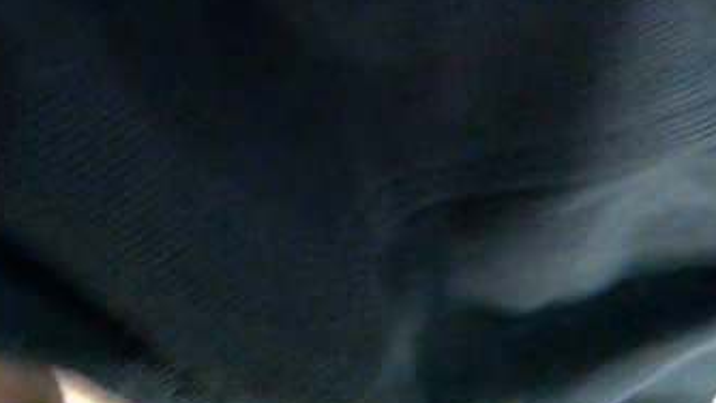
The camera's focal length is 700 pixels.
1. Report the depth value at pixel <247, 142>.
8.4 cm
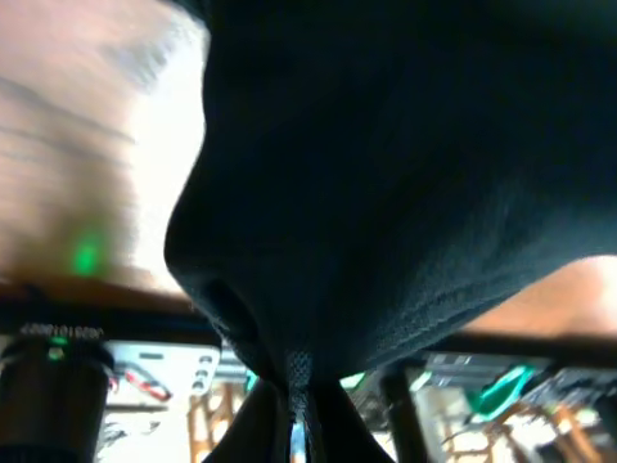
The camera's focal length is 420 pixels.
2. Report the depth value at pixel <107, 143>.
18.9 cm
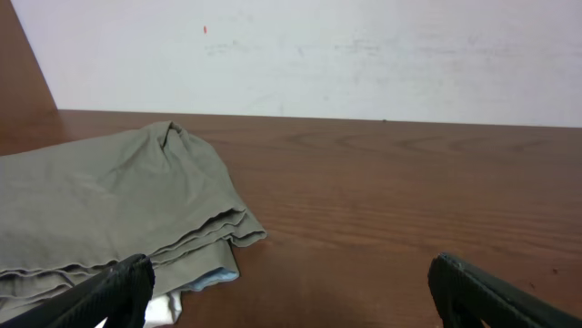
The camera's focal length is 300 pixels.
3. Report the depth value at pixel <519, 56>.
52.2 cm
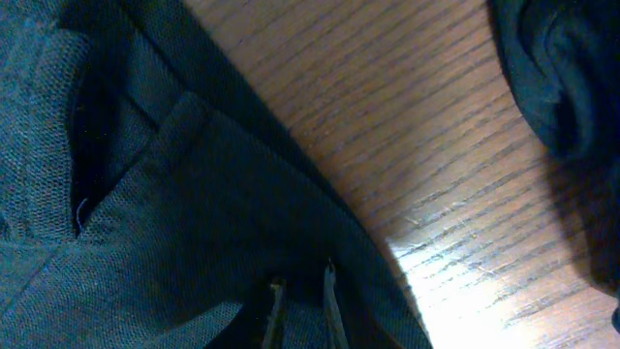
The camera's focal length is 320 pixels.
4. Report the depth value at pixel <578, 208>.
8.8 cm
